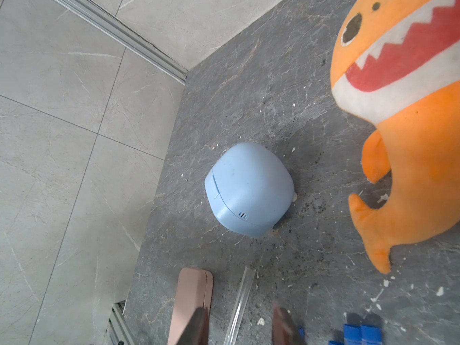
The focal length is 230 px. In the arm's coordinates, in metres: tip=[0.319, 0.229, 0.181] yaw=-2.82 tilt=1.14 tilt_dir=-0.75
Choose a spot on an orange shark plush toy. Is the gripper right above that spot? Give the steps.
Orange shark plush toy: at (418, 77)
Going straight down, the gripper lands at: (243, 316)
Offset right in the image: about 0.082 m
Offset up in the image: about 0.134 m
Image right, in the arm's axes = (cos(yaw), sin(yaw)) = (cos(-2.82), sin(-2.82)) = (-0.949, -0.316)
Image up, in the arm's axes = (-sin(yaw), cos(yaw)) = (0.316, -0.949)
Move = offset right * image right + offset up * image up = 0.082 * (-0.949, -0.316) + 0.134 * (0.316, -0.949) = (-0.035, -0.153) m
New position = tip + move = (0.319, 0.229) + (-0.035, -0.153) = (0.284, 0.076) m
Distance to move = sqrt((-0.035)^2 + (-0.153)^2) = 0.157 m
Lined up (within 0.02 m)? 0.157 >= 0.02, so no
